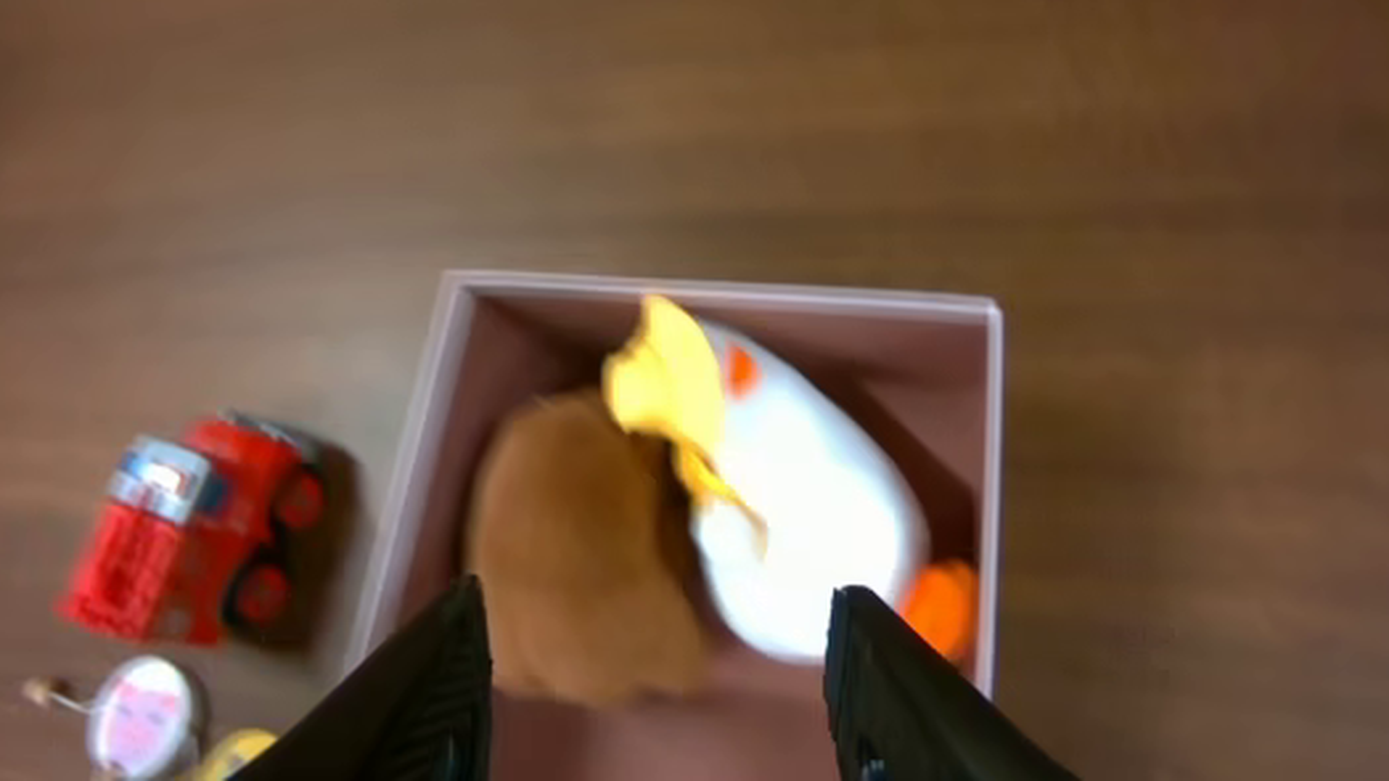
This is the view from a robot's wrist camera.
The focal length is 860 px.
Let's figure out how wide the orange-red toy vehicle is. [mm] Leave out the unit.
78
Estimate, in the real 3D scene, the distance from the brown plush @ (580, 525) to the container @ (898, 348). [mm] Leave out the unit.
124
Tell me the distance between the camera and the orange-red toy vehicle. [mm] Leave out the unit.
353
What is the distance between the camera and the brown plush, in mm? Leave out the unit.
283
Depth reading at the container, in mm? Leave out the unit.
297
